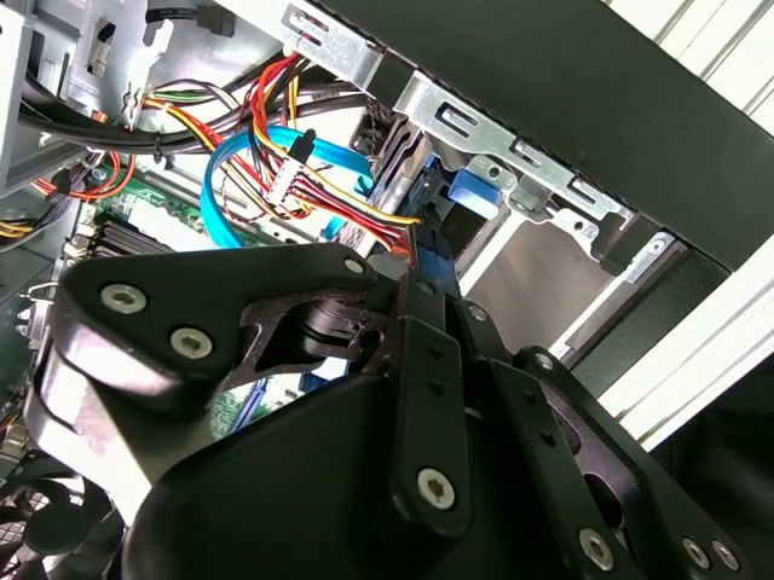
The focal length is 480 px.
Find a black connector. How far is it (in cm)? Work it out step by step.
Location: (215, 18)
Edge pixels: (197, 21), (235, 21)
Apparent size = 235 - 197 = 38 px
Physical size: about 2.0 cm
Distance = focal length * physical size / apparent size = 480 * 2.0 / 38 = 25.3 cm
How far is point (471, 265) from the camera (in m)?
0.175
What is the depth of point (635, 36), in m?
0.120
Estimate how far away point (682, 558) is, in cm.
7.8
